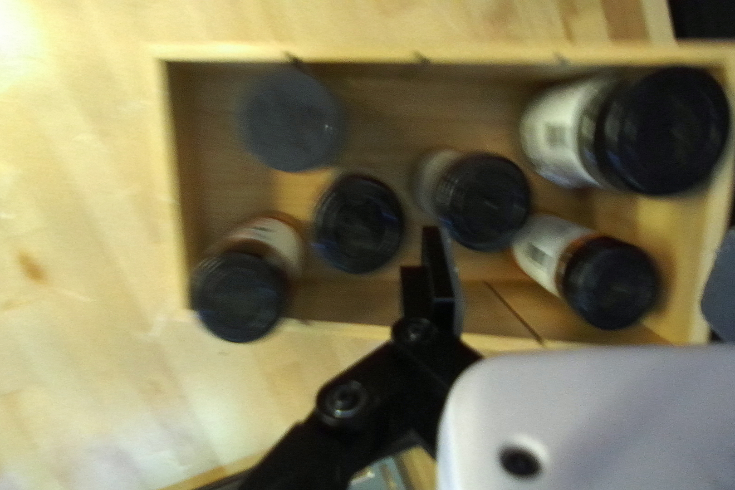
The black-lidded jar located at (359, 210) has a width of 1.6 in.
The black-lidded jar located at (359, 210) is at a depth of 8.3 in.
